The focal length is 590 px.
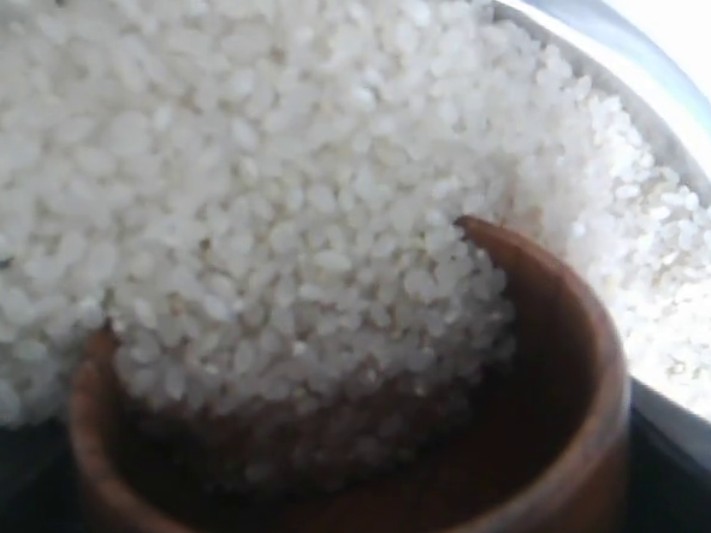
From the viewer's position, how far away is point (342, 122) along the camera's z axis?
0.092m

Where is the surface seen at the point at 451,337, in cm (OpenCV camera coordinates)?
(1.6, 1.2, 10.0)

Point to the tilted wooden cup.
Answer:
[569,379]

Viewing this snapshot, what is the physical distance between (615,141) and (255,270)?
75 millimetres

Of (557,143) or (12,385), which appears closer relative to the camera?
(12,385)

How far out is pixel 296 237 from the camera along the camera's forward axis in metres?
0.091

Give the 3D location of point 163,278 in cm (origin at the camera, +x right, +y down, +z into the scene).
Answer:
(-2.8, 0.2, 8.6)

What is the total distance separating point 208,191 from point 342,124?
0.076ft

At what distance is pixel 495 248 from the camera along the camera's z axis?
0.099 meters

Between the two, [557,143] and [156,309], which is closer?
[156,309]

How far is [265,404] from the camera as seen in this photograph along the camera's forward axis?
0.305 feet

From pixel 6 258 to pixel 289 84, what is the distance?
1.83 inches

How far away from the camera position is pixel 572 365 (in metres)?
0.093

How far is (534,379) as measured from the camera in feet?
0.337

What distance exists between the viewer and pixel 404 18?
0.093m

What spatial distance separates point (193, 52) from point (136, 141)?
15mm

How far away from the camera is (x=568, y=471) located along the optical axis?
0.068 metres
